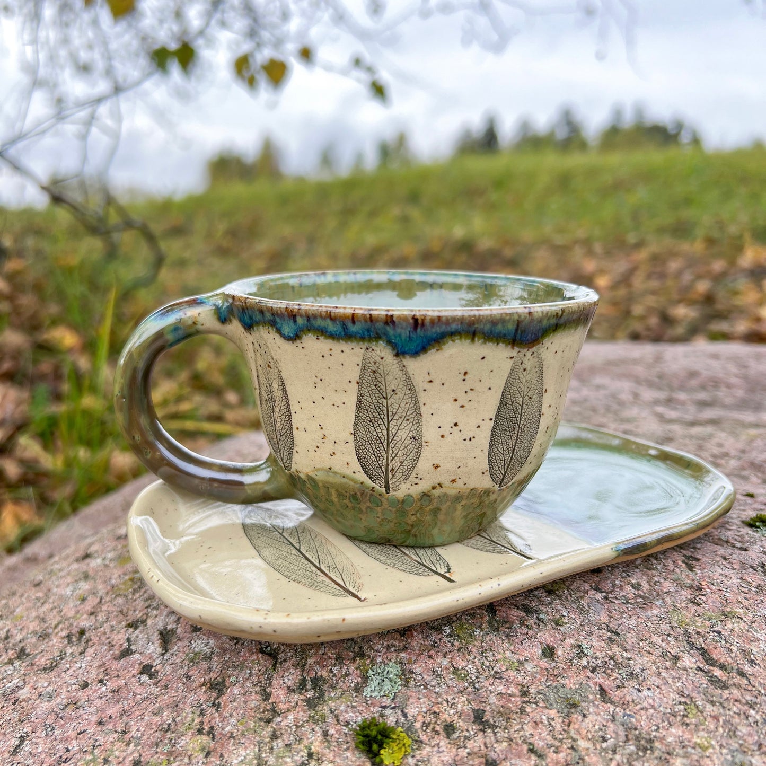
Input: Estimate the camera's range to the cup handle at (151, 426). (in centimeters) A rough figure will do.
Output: 27 cm
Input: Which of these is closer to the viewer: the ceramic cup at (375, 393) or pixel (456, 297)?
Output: the ceramic cup at (375, 393)
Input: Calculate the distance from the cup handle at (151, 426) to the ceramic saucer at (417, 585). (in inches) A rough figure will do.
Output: 4 in
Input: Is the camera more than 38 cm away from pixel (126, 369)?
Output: no
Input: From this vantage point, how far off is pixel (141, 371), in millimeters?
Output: 262 mm
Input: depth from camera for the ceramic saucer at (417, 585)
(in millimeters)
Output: 235 mm
